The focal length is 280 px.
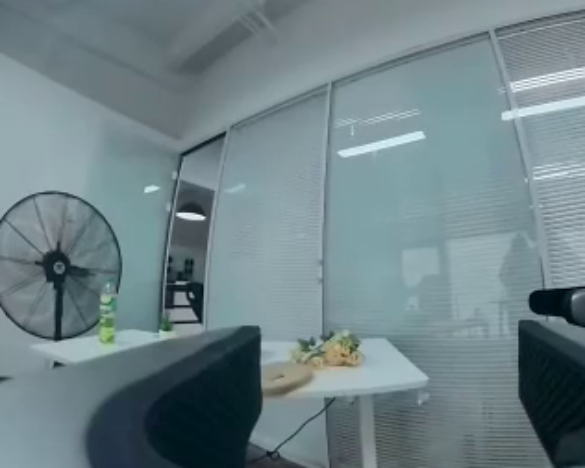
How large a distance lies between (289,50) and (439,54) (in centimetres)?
137.8

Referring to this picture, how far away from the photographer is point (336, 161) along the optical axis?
1.59 metres

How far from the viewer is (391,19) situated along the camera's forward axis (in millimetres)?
1474

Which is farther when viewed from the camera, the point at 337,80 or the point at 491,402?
the point at 337,80

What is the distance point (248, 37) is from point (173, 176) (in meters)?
1.66

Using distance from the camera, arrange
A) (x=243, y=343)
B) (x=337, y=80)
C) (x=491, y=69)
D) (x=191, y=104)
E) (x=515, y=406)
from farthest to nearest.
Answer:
(x=191, y=104), (x=337, y=80), (x=491, y=69), (x=515, y=406), (x=243, y=343)

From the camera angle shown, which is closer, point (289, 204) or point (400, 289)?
point (400, 289)

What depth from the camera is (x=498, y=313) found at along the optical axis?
2.973 ft

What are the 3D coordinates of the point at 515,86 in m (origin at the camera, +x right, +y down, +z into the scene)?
(1.011, -0.706, 0.907)

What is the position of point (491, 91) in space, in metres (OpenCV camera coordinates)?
(0.919, -0.693, 0.992)

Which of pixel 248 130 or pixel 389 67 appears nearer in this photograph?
pixel 389 67

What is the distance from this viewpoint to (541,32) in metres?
0.80

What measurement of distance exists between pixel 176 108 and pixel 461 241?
326.7cm

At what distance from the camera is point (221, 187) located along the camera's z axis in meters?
2.39

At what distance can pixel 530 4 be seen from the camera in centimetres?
83.0

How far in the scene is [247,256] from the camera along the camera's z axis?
2.02m

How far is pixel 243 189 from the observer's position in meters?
2.17

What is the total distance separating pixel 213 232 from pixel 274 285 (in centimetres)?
82.4

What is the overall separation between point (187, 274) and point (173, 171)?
110.0 cm

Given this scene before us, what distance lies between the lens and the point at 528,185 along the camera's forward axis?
0.85 m

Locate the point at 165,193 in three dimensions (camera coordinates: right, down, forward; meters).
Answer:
(-1.319, -0.384, 2.989)

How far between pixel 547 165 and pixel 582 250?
39.5 cm

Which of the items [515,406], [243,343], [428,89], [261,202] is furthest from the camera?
[261,202]
